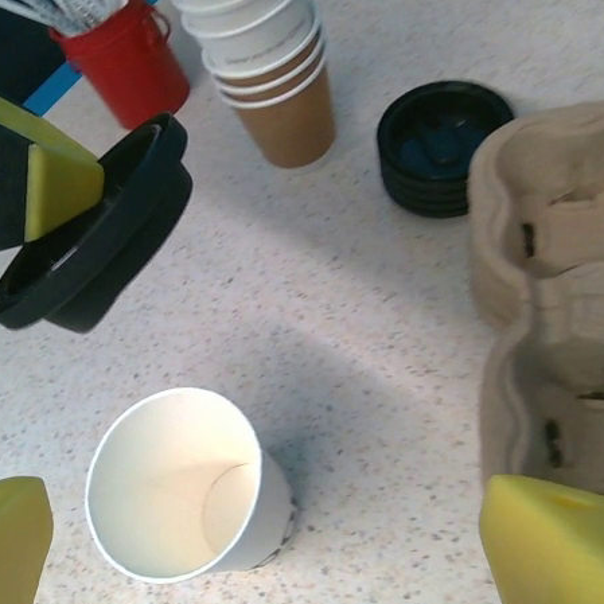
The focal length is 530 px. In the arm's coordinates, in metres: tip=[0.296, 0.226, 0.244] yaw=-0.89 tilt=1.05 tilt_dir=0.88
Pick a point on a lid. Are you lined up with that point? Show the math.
Lid: at (100, 234)
Going straight down, the gripper lands at: (405, 590)
Gap right in the image ≈ -0.044 m
Gap up in the image ≈ 0.071 m
Image right, in the arm's axes = (cos(yaw), sin(yaw)) = (cos(-0.89), sin(-0.89)) = (0.629, -0.777)
Image up, in the arm's axes = (-sin(yaw), cos(yaw)) = (0.777, 0.629)
Move = gap right * image right + gap up * image up = -0.044 * (0.629, -0.777) + 0.071 * (0.777, 0.629) = (0.027, 0.079) m
Target = tip + move = (0.296, 0.226) + (0.027, 0.079) = (0.323, 0.305) m
Length of the move = sqrt(0.027^2 + 0.079^2) = 0.083 m
Lined up (within 0.02 m)? 0.083 >= 0.02, so no
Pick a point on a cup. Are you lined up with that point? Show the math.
Cup: at (184, 483)
Going straight down, the gripper lands at: (405, 590)
Gap right in the image ≈ -0.116 m
Gap up in the image ≈ 0.058 m
Image right, in the arm's axes = (cos(yaw), sin(yaw)) = (cos(-0.89), sin(-0.89)) = (0.629, -0.777)
Image up, in the arm's axes = (-sin(yaw), cos(yaw)) = (0.777, 0.629)
Move = gap right * image right + gap up * image up = -0.116 * (0.629, -0.777) + 0.058 * (0.777, 0.629) = (-0.028, 0.127) m
Target = tip + move = (0.296, 0.226) + (-0.028, 0.127) = (0.268, 0.353) m
Length of the move = sqrt((-0.028)^2 + 0.127^2) = 0.130 m
Lined up (within 0.02 m)? 0.130 >= 0.02, so no
